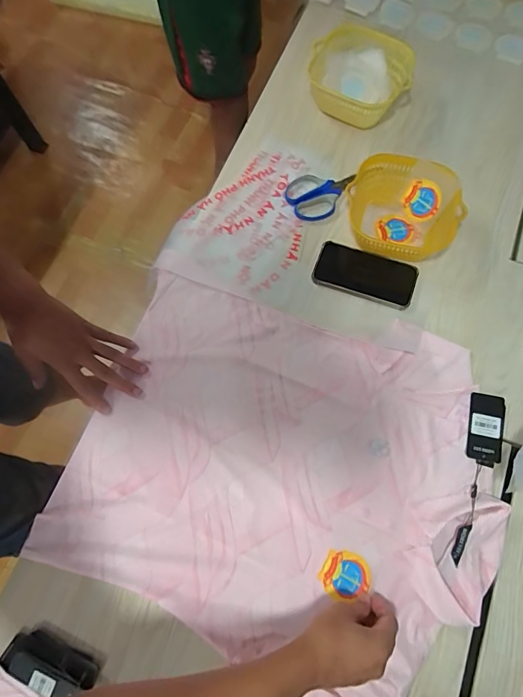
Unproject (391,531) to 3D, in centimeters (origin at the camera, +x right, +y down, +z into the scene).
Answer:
(17.9, 25.2, 52.1)

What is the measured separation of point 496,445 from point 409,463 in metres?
0.131

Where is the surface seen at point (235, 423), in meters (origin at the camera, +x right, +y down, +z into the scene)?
(-0.037, 0.112, 0.583)

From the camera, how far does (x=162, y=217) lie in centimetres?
162.4

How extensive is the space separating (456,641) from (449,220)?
60.8 cm

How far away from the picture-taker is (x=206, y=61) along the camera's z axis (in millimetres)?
1077

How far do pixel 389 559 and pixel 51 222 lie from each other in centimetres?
165.7

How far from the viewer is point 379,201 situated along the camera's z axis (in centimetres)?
71.4

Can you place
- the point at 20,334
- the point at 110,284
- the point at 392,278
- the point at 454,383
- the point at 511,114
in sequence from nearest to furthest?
1. the point at 20,334
2. the point at 454,383
3. the point at 392,278
4. the point at 511,114
5. the point at 110,284

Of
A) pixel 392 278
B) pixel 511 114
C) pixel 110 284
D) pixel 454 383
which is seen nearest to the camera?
pixel 454 383

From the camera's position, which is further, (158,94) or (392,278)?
(158,94)

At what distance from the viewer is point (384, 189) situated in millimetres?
708

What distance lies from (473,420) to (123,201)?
60.73 inches

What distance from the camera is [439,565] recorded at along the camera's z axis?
1.611 ft

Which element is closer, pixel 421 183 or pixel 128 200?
pixel 421 183

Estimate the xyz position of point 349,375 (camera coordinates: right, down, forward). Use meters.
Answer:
(0.134, 0.044, 0.603)

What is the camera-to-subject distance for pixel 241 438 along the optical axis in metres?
0.575

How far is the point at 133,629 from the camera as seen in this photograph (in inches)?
19.62

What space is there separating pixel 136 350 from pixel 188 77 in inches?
35.19

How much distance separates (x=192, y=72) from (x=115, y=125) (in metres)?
0.819

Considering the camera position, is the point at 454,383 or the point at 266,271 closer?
the point at 454,383

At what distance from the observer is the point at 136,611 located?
51.1 centimetres

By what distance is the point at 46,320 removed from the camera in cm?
54.2
